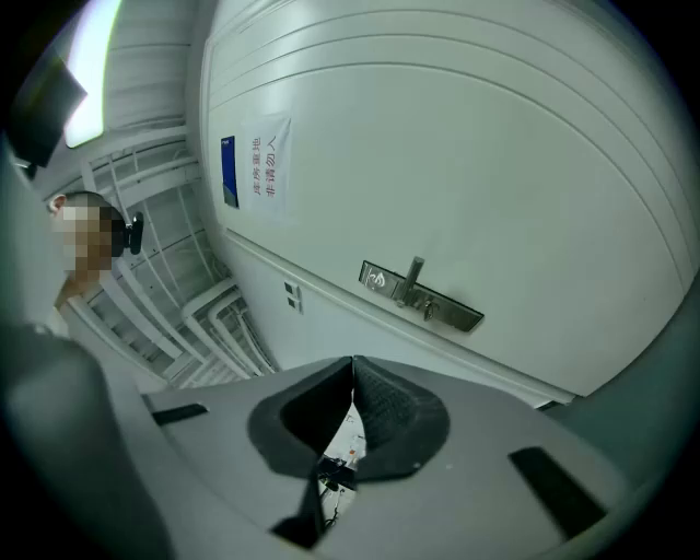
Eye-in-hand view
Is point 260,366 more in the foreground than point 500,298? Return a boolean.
False
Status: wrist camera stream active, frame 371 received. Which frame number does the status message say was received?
The status message says frame 371 was received.
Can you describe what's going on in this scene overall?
A gripper with dark-lined jaws is held in front of a closed, pale door that has a metal handle and a paper sign on it. At the left is a person with a pixelated face and a dark device on their head, beneath a ceiling with exposed beams and a bright light.
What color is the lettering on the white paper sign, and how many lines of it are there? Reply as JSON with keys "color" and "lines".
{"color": "red", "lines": 2}
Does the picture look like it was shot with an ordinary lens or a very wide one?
It looks like a very wide fisheye lens, since straight edges bow into curves and the corners go dark.
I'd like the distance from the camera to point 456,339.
It's 476 millimeters away.
